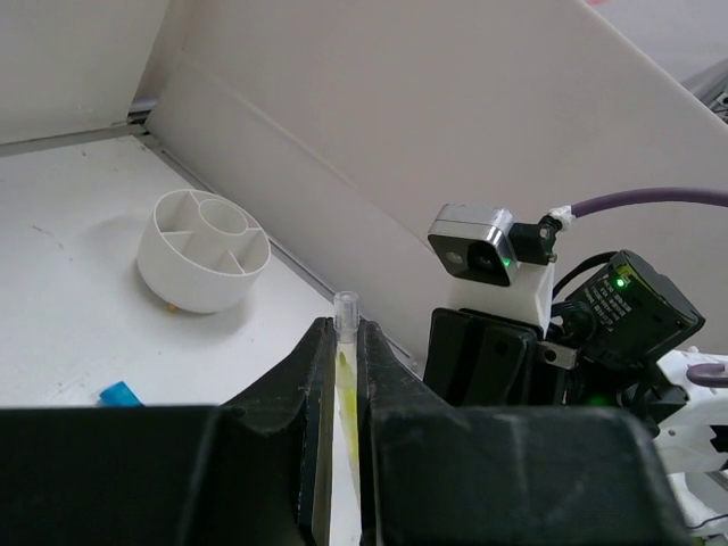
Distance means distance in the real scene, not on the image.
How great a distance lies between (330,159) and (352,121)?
75mm

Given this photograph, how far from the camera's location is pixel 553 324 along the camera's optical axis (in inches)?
10.85

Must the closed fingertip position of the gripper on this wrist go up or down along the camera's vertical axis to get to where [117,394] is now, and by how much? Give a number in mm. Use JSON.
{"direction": "down", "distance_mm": 96}

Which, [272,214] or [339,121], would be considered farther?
[272,214]

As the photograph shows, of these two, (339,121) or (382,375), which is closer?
(382,375)

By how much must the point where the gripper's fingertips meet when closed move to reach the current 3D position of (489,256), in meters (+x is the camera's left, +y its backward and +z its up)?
(-0.067, -0.073, 0.028)

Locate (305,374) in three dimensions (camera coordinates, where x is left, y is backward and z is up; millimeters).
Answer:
(13, -95, -20)

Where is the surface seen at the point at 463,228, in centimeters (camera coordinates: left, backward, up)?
(-4.9, -22.5, 2.6)

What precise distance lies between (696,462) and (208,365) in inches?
21.16

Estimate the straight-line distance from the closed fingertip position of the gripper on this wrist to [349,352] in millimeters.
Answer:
14

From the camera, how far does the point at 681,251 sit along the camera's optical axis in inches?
24.72

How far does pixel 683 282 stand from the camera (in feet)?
2.110

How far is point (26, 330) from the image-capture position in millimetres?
434

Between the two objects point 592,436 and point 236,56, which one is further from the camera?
point 236,56

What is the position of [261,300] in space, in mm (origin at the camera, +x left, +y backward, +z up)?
(156, -656, -32)

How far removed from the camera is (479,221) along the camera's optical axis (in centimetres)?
22.4

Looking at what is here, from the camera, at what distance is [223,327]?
584mm

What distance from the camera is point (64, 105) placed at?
619 mm

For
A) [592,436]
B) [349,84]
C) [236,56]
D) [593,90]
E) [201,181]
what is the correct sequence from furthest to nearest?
[201,181] → [236,56] → [349,84] → [593,90] → [592,436]

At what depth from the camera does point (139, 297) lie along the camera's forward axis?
21.11 inches

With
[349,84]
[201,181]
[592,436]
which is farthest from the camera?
[201,181]

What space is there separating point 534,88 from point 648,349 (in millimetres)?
454

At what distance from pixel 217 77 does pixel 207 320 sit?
44.2 cm

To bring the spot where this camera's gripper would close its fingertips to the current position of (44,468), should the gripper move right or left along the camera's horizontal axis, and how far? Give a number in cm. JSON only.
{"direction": "left", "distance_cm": 1.7}

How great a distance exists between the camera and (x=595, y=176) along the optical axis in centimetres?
61.9

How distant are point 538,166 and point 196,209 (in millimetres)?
472

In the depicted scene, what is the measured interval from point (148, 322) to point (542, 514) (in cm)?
56.1
